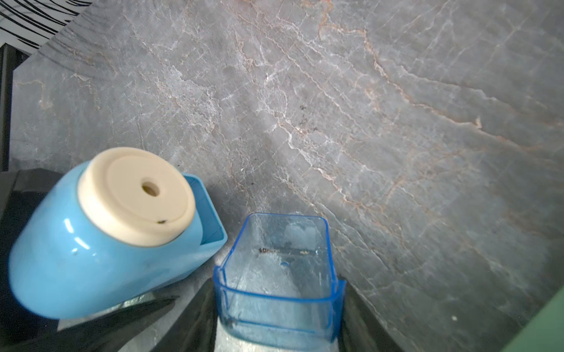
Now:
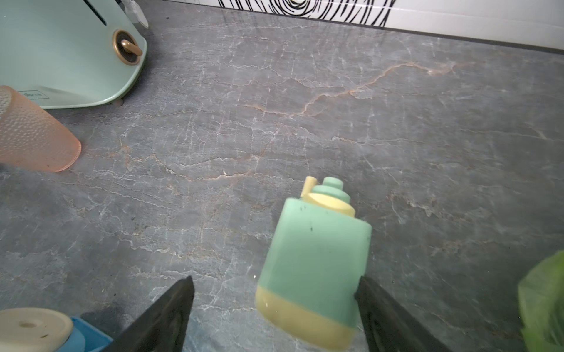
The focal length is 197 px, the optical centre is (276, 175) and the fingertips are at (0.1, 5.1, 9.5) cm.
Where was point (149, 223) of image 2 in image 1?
[322, 127]
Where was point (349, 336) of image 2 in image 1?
out of view
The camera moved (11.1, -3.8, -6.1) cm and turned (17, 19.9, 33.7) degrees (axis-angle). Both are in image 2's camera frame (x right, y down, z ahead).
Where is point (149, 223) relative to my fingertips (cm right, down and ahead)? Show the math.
Same point in image 1: (322, 127)
Lens distortion: small
Without the rotation = (322, 127) rotated by (-17, -19.9, -33.7) degrees = (239, 187)
Shift in x = 239 - 149 = 90 px
Pixels from centre = 239 - 276 = -37 px
Depth = (focal length · move right - pixels from centre · move ahead) / shift = (197 · 11.1 - (-37) · (-6.1)) / 90 = (2186.7 - 225.7) / 90 = 1961 / 90 = 21.8 cm
Right of the camera ≈ -14.0 cm
Down from the camera ≈ 5.0 cm
From the fingertips = (right, down, depth) - fingertips = (-14.0, 5.0, 21.8) - (0.1, 5.1, 9.5) = (-14.1, -0.1, 12.3) cm
Would the fingertips close on that exact spot? no
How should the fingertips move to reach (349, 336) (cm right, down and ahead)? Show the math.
Same point in image 1: out of view, so can't triangulate
Estimated depth ≈ 9.3 cm
Right of the camera ≈ 3.4 cm
Down from the camera ≈ 7.1 cm
From the fingertips = (right, down, depth) - fingertips = (3.4, 7.1, 9.3) - (0.1, 5.1, 9.5) = (3.3, 2.0, -0.2) cm
Would the fingertips close on that exact spot? maybe
